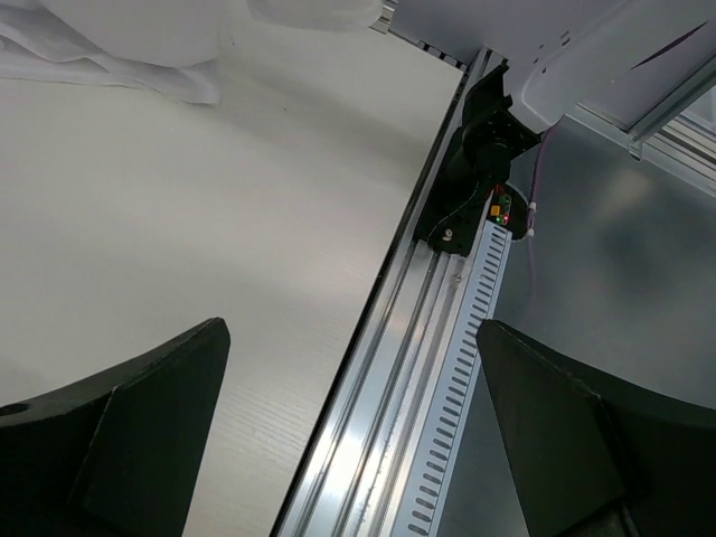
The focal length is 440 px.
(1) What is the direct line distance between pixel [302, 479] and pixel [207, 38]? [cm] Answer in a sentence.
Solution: The Euclidean distance from pixel [302, 479] to pixel [207, 38] measures 47.4cm.
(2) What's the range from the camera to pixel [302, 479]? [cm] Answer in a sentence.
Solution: Looking through the camera, pixel [302, 479] is about 36.9cm away.
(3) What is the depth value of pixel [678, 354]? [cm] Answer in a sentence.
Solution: Along the camera's viewing axis, pixel [678, 354] is 54.5cm out.
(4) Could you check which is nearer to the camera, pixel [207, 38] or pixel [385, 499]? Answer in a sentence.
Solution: Of pixel [207, 38] and pixel [385, 499], the one in front from the camera's view is pixel [385, 499].
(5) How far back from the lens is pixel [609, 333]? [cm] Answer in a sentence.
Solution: The camera sees pixel [609, 333] at a depth of 52.8cm.
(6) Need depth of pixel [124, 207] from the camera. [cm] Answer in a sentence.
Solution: Pixel [124, 207] has a depth from the camera of 43.0cm.
